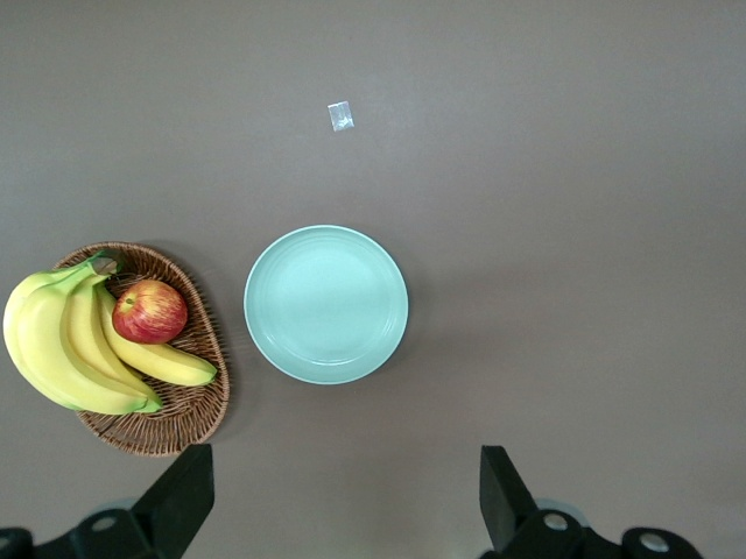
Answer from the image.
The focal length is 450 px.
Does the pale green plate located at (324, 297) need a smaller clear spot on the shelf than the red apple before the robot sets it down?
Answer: No
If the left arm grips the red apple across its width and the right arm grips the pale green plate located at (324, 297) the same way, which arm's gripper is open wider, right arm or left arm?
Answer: Right arm
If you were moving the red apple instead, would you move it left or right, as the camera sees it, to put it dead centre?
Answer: Right
